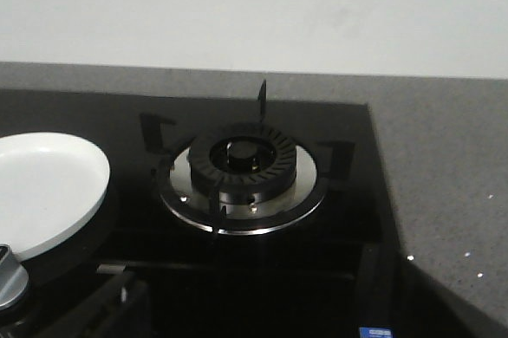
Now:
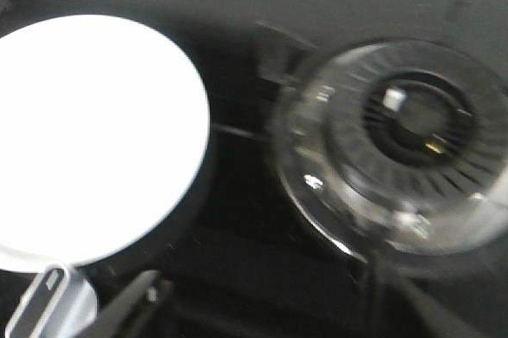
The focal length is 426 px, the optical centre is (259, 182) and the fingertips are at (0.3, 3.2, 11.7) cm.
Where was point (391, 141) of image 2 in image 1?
[227, 167]
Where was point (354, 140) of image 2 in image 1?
[205, 165]
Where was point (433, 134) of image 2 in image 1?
[251, 158]
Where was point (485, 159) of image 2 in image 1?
[282, 165]
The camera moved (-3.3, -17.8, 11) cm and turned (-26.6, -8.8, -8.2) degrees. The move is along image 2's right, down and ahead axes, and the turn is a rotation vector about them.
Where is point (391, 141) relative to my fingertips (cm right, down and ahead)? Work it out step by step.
Same point in image 1: (227, 167)
Lens distortion: small
With the camera's turn undone = (227, 167) rotated by (26.6, 8.8, 8.2) degrees = (312, -50)
Shift in y = -50 − 141 = -191 px
Pixels from centre = -50 − 182 = -232 px
Depth = (focal length × move down − pixels from centre × move ahead) / shift = (426 × (-17.8) − (-232) × 11) / (-191) = (-7582.8 − (-2552)) / (-191) = -5030.8 / (-191) = 26.3 cm
Right of the camera = (x − centre x) × depth / focal length = (391 − 259) × 26.3 / 426 = 8.1 cm
Down from the camera = (y − centre y) × depth / focal length = (141 − 182) × 26.3 / 426 = -2.5 cm
Offset = (right, down, depth) − fingertips = (8.1, -2.5, 26.3) − (0.3, 3.2, 11.7) = (7.8, -5.7, 14.6) cm
Between the fingers? no
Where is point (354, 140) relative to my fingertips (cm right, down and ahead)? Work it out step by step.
Same point in image 1: (205, 165)
Lens distortion: small
With the camera's turn undone = (205, 165) rotated by (26.6, 8.8, 8.2) degrees = (288, -56)
Shift in y = -56 − 140 = -196 px
Pixels from centre = -56 − 182 = -238 px
Depth = (focal length × move down − pixels from centre × move ahead) / shift = (426 × (-17.8) − (-238) × 11) / (-196) = (-7582.8 − (-2618)) / (-196) = -4964.8 / (-196) = 25.3 cm
Right of the camera = (x − centre x) × depth / focal length = (354 − 259) × 25.3 / 426 = 5.6 cm
Down from the camera = (y − centre y) × depth / focal length = (140 − 182) × 25.3 / 426 = -2.5 cm
Offset = (right, down, depth) − fingertips = (5.6, -2.5, 25.3) − (0.3, 3.2, 11.7) = (5.3, -5.7, 13.6) cm
Between the fingers? no
